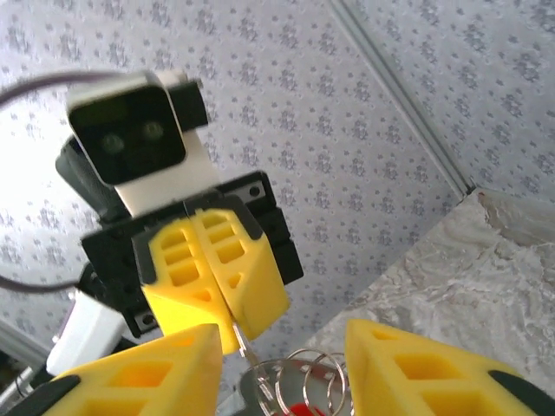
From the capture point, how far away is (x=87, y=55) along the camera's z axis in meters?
0.66

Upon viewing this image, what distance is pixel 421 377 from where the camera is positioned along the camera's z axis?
0.240ft

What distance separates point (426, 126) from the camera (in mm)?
798

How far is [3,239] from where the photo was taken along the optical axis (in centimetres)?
71.0

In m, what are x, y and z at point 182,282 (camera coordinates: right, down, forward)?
(-0.036, 0.028, 0.127)

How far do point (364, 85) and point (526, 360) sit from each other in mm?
599

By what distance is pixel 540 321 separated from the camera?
1.651 ft

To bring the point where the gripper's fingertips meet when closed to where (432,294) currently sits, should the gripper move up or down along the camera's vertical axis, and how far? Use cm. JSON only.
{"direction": "down", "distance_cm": 13.8}

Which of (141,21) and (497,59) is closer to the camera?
(497,59)

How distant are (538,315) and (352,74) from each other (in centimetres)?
57.7

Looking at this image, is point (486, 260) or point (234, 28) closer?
point (486, 260)

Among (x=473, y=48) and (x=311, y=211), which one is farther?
(x=311, y=211)

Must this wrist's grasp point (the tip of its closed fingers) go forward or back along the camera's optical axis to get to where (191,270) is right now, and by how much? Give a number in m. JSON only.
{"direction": "forward", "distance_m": 0.035}

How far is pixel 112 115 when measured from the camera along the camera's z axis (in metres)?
0.14

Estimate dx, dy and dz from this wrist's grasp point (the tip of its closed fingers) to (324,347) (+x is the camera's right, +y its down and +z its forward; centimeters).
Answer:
(10.5, 28.6, 68.3)

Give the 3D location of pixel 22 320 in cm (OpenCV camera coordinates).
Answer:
(-58.1, 25.3, 75.9)

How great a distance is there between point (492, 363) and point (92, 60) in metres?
0.79

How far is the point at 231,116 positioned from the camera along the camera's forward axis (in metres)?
0.74

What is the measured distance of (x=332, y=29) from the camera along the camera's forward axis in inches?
28.75

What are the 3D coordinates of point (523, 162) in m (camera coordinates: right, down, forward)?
(0.461, -0.087, 0.632)

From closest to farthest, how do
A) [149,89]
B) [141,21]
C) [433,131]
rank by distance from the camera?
1. [149,89]
2. [141,21]
3. [433,131]

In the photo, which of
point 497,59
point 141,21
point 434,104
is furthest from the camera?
point 434,104

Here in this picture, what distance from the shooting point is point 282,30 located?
71.3cm

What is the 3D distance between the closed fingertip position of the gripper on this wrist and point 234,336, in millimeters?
23

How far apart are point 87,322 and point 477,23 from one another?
2.069 feet

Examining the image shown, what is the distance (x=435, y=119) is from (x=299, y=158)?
0.32 m

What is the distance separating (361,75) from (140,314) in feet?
2.40
